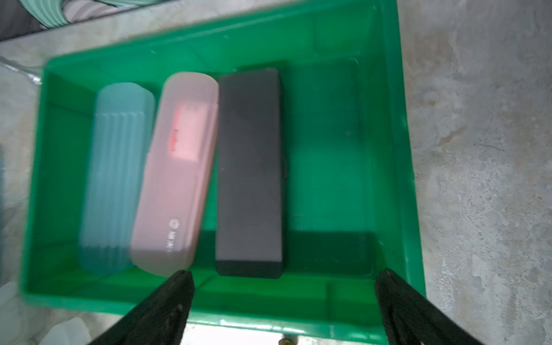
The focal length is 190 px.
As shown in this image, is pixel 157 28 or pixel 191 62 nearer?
pixel 191 62

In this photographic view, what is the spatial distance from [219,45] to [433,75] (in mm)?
218

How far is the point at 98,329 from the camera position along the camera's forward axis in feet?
0.816

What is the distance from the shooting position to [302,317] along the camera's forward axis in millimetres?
146

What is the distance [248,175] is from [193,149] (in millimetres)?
77

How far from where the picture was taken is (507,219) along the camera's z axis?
0.170 m

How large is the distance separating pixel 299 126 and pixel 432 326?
0.587ft

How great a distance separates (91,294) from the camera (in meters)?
0.191

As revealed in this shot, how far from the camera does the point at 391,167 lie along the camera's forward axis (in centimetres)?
14.1

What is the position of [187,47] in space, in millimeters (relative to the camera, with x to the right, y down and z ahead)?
(-96, -120, 203)

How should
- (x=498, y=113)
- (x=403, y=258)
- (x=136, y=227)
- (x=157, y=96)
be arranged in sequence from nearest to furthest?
(x=403, y=258), (x=498, y=113), (x=136, y=227), (x=157, y=96)

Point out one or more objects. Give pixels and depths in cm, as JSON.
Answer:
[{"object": "pink case", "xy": [176, 179], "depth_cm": 22.2}, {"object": "storage box", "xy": [400, 149], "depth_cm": 13.1}, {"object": "black case", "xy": [249, 173], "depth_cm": 19.3}, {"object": "teal case", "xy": [116, 179], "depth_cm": 24.2}]

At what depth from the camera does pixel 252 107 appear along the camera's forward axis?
0.198m

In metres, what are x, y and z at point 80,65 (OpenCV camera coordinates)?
(-0.228, -0.112, 0.221)

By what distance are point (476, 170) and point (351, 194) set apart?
11.2 cm

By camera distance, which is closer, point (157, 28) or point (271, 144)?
point (271, 144)

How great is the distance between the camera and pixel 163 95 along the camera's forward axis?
232mm

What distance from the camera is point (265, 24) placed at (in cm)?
18.0
